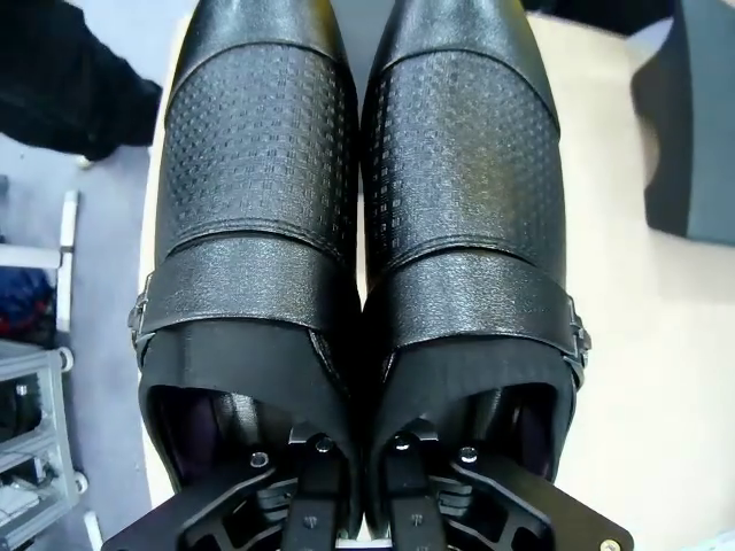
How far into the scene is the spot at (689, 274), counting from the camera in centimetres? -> Approx. 33.8 centimetres
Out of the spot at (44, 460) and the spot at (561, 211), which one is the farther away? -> The spot at (44, 460)
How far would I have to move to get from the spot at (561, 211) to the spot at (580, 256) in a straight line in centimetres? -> Approx. 24.8 centimetres
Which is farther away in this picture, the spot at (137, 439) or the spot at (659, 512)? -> The spot at (137, 439)
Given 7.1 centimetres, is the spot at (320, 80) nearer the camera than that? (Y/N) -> N
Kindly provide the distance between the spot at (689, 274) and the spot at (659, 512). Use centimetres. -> Approx. 26.7 centimetres
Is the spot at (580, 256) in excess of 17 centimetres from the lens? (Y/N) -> Y
